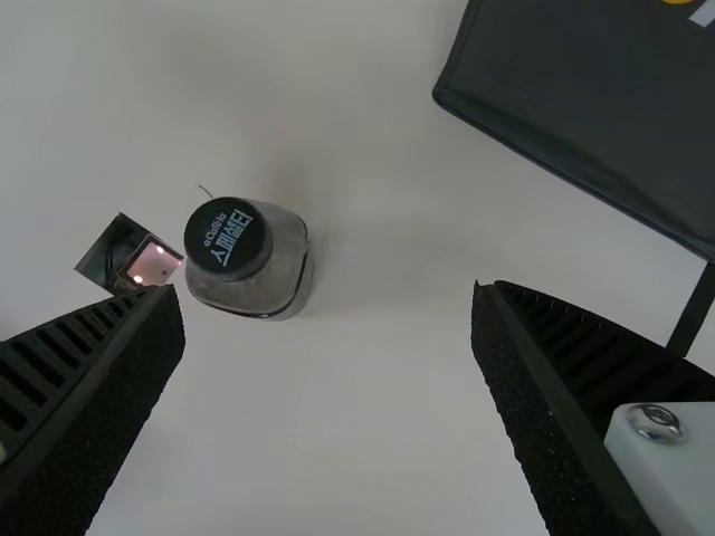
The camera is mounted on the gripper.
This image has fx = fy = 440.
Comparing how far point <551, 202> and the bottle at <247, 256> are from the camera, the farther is point <551, 202>.
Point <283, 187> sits 38 cm from the camera.
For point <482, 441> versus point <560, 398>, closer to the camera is point <560, 398>.
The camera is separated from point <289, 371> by 35 cm.
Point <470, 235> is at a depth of 38 cm.
